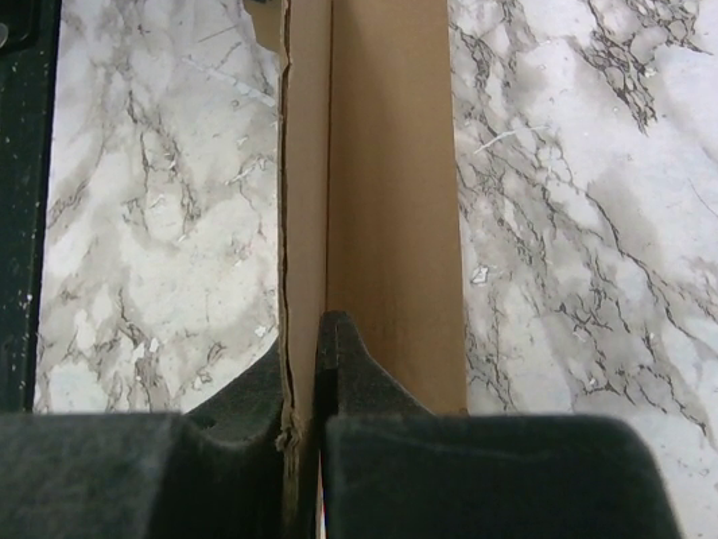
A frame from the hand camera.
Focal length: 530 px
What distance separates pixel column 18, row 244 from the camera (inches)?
14.1 inches
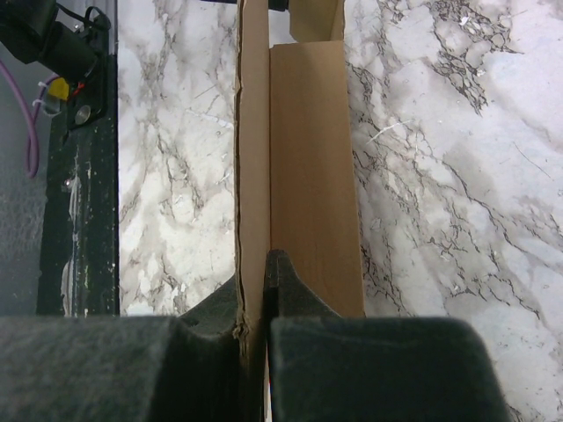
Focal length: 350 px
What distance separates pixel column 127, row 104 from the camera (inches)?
18.0 inches
